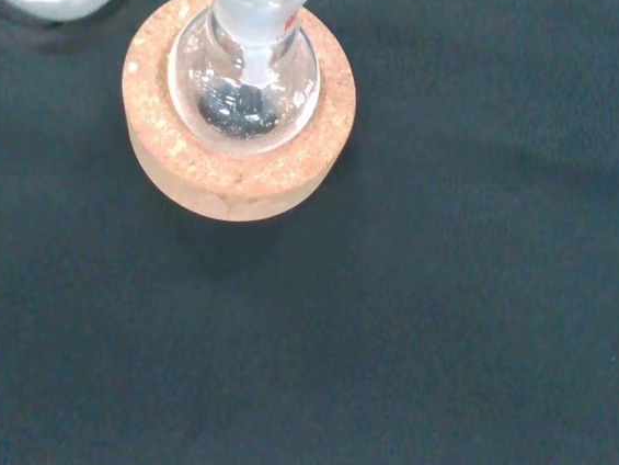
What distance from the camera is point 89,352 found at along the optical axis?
0.219 m

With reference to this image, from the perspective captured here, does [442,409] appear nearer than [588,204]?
Yes

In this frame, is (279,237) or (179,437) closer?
(179,437)

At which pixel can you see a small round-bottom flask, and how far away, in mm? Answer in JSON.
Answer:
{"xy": [244, 77], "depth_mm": 205}

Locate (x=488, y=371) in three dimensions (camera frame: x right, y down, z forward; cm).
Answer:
(6.5, 5.1, 24.6)

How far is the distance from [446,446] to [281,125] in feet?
0.409

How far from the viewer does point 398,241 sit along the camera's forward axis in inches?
9.93

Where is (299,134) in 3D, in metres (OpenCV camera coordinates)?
(-0.003, -0.033, 0.223)

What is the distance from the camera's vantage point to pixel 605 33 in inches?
11.79

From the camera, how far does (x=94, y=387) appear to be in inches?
8.54

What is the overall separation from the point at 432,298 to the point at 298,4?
0.397 feet

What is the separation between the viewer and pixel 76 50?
0.246m

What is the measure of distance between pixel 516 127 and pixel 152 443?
0.185 m

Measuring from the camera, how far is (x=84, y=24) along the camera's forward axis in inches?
9.84

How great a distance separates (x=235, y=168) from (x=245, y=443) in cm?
9.1

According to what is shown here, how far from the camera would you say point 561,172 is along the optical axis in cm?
27.5

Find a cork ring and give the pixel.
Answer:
(238, 152)

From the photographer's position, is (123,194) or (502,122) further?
(502,122)

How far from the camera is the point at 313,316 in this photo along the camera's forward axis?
23.8 cm
